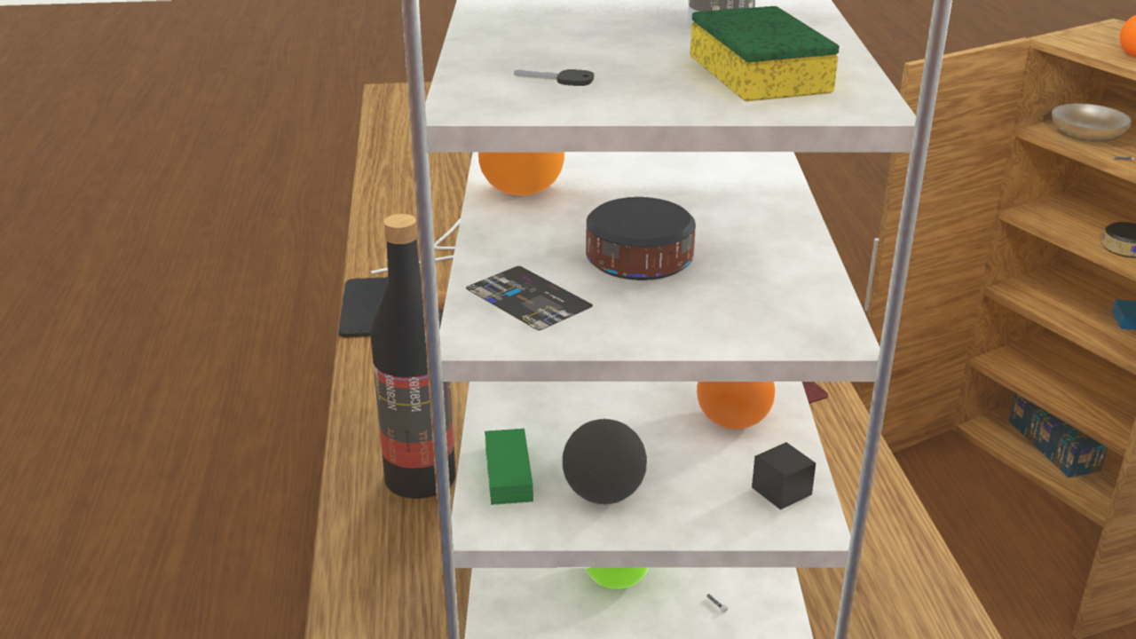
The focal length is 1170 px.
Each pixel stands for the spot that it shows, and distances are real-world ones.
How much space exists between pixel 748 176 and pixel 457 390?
1.620ft

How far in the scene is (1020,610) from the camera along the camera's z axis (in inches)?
81.42

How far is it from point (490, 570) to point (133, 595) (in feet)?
4.090

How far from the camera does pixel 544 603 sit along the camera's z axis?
1.065m

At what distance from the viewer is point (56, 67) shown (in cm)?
470.0

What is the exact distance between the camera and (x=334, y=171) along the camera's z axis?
3.774 m

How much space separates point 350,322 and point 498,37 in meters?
0.725

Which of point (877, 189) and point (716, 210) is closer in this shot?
point (716, 210)

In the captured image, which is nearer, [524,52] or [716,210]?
[524,52]

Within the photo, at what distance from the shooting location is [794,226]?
97.5 cm

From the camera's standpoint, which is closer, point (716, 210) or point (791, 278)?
point (791, 278)

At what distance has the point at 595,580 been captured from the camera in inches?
42.10

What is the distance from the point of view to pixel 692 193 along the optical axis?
1.034m

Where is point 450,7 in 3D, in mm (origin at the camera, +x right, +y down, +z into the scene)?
(-547, -1452, 5461)

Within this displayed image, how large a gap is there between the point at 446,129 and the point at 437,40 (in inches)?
175.66

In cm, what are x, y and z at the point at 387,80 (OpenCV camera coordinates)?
(-70.2, -92.9, 455.8)

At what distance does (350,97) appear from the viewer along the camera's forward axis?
172.82 inches
